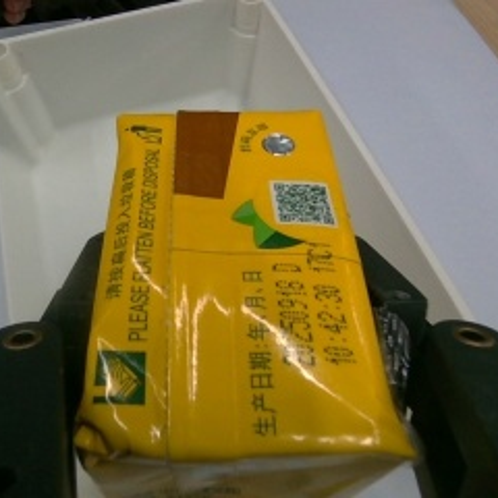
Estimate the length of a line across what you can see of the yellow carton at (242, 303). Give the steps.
Actual size: about 4.5 cm
Opposite edges: (94, 303), (370, 303)
Apparent size = 370 - 94 = 276 px
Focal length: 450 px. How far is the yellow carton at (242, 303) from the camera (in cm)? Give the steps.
Distance = focal length * actual size / apparent size = 450 * 4.5 / 276 = 7.3 cm
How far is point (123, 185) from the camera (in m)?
0.087
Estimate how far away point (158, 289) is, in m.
0.075
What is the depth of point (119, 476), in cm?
6.8
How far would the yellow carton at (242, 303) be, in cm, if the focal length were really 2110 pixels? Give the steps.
Distance = focal length * actual size / apparent size = 2110 * 4.5 / 276 = 34.4 cm
